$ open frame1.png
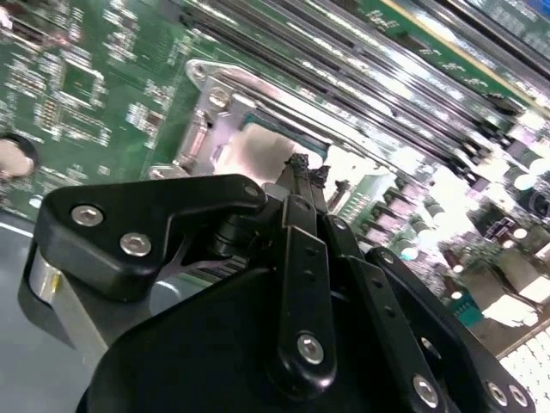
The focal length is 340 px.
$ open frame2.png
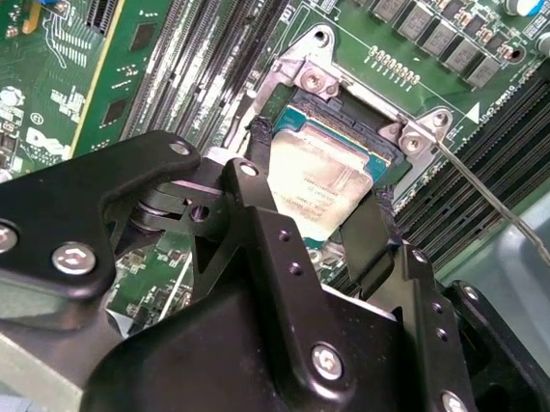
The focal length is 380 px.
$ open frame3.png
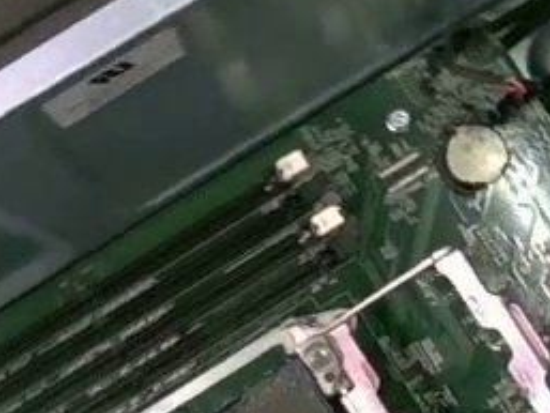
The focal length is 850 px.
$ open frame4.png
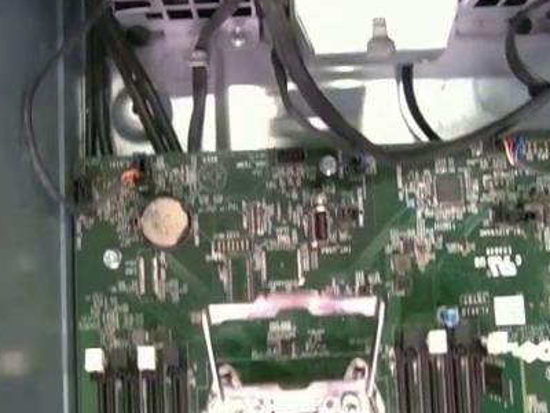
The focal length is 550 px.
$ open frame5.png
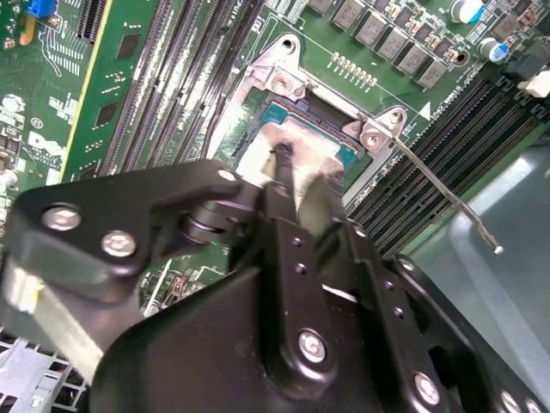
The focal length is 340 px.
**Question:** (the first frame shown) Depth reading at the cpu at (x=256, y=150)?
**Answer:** 15.7 centimeters

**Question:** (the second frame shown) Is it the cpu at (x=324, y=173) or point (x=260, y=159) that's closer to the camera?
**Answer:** point (x=260, y=159)

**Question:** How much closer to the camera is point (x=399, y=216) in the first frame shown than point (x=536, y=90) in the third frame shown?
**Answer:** 9.2 centimeters

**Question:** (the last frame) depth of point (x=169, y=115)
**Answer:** 15.0 centimeters

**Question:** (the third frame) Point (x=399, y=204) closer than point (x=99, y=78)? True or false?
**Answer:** false

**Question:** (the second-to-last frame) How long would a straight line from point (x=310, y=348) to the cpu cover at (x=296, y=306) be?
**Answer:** 2.0 centimeters

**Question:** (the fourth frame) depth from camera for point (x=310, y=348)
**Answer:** 22.9 centimeters

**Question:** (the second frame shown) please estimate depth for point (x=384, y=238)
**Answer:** 12.9 centimeters

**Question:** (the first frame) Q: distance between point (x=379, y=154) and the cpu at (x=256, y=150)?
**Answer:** 5.9 centimeters

